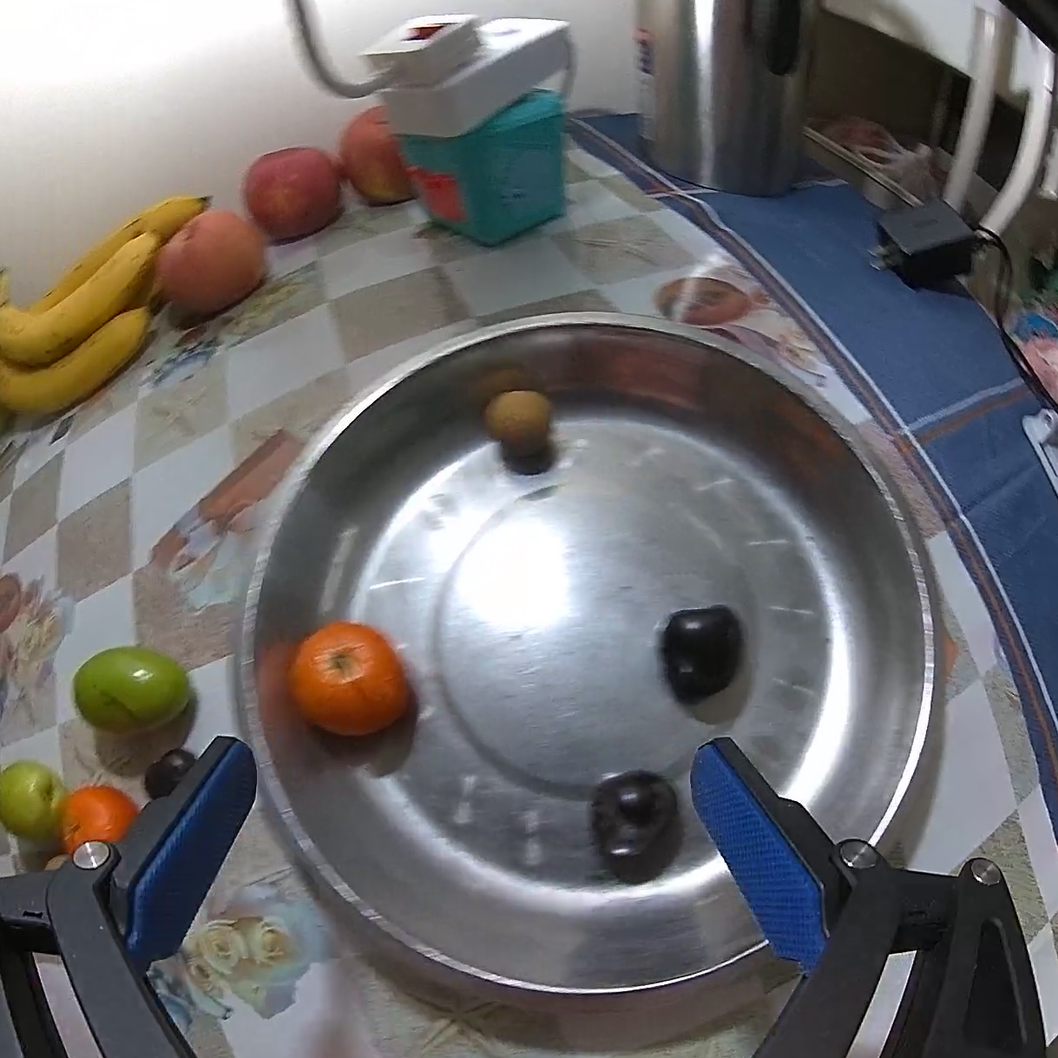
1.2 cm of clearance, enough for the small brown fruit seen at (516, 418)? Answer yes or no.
No
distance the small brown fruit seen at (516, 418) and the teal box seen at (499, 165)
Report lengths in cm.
15.7 cm
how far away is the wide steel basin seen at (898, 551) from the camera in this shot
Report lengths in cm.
13.4 cm
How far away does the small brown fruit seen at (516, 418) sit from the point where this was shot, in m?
0.185 m
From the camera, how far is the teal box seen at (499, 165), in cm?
20.8 cm
